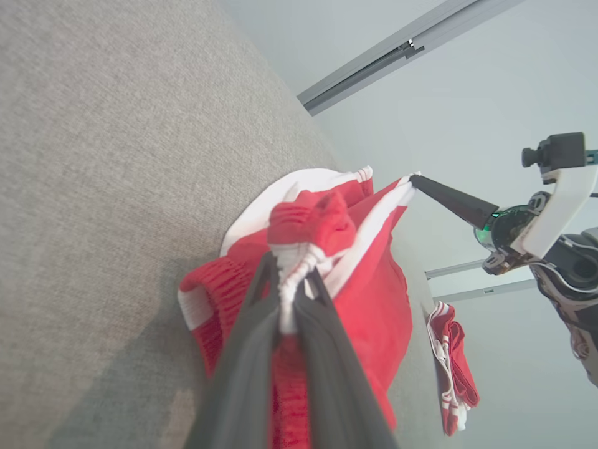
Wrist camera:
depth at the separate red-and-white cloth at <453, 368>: 0.441 metres
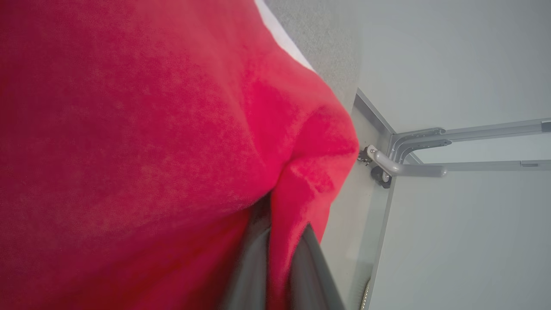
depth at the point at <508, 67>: 0.391 metres
